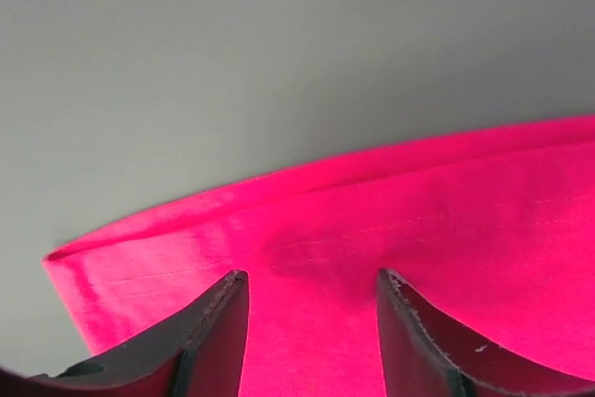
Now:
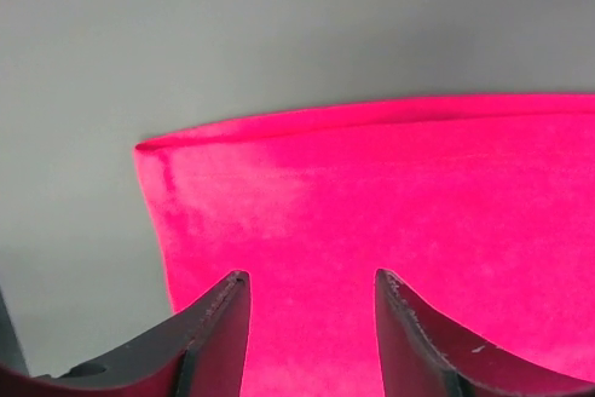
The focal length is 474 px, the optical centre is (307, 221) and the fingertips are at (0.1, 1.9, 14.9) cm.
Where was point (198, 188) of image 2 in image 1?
[118, 293]
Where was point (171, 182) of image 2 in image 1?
[89, 289]
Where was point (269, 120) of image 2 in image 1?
[181, 207]
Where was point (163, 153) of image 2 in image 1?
[73, 259]
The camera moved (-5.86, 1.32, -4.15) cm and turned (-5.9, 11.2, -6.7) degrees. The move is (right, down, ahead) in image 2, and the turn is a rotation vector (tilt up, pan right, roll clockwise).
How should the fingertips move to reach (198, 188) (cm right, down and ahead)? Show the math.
In image 1: (118, 293)
Lens distortion: small
Without the rotation = (118, 293) rotated by (5.9, -11.2, 6.7) degrees = (-3, 218)
Shift in x = -3 - 198 = -201 px
Pixels from centre = -3 - 307 = -310 px
Depth = (focal length · move right - pixels from centre · move ahead) / shift = (474 · (-5.86) - (-310) · (-4.15)) / (-201) = (-2777.64 - 1286.5) / (-201) = -4064.14 / (-201) = 20.2 cm
Right of the camera = (x - centre x) · depth / focal length = (198 - 307) · 20.2 / 474 = -4.6 cm
Down from the camera = (y - centre y) · depth / focal length = (188 - 221) · 20.2 / 474 = -1.4 cm
Offset = (right, down, depth) - fingertips = (-4.6, -1.4, 20.2) - (0.1, 1.9, 14.9) = (-4.7, -3.3, 5.3) cm
Between the fingers? no
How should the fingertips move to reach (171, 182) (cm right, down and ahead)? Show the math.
In image 1: (89, 289)
Lens distortion: small
Without the rotation = (89, 289) rotated by (5.9, -11.2, 6.7) degrees = (-38, 210)
Shift in x = -38 - 171 = -209 px
Pixels from centre = -38 - 307 = -345 px
Depth = (focal length · move right - pixels from centre · move ahead) / shift = (474 · (-5.86) - (-345) · (-4.15)) / (-209) = (-2777.64 - 1431.75) / (-209) = -4209.39 / (-209) = 20.1 cm
Right of the camera = (x - centre x) · depth / focal length = (171 - 307) · 20.1 / 474 = -5.8 cm
Down from the camera = (y - centre y) · depth / focal length = (182 - 221) · 20.1 / 474 = -1.7 cm
Offset = (right, down, depth) - fingertips = (-5.8, -1.7, 20.1) - (0.1, 1.9, 14.9) = (-5.9, -3.6, 5.2) cm
Between the fingers? no
